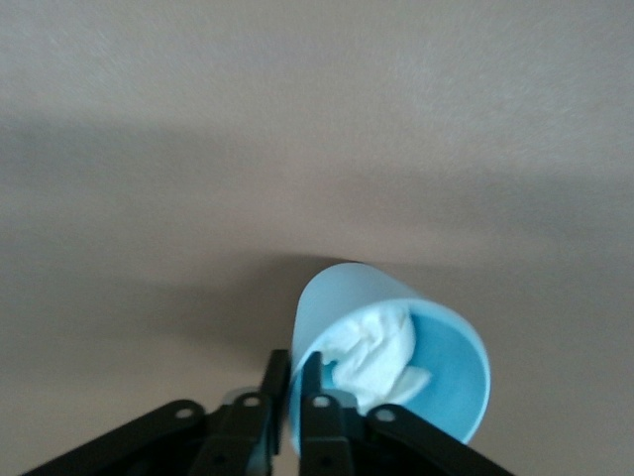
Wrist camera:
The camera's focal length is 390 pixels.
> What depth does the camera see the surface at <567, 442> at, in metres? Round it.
0.25 metres
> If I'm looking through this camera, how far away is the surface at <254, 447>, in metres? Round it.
0.09 metres
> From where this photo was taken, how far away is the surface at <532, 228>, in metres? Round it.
0.20 metres
